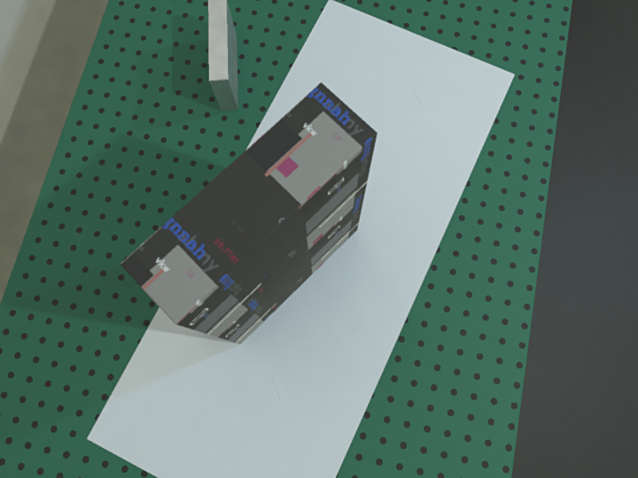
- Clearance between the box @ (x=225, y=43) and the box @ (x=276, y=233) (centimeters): 14.5 centimetres
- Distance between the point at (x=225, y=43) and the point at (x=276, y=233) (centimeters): 31.0 centimetres
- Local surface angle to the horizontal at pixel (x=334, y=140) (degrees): 0 deg
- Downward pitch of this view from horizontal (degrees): 76 deg
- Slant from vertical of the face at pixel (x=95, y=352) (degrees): 90 deg
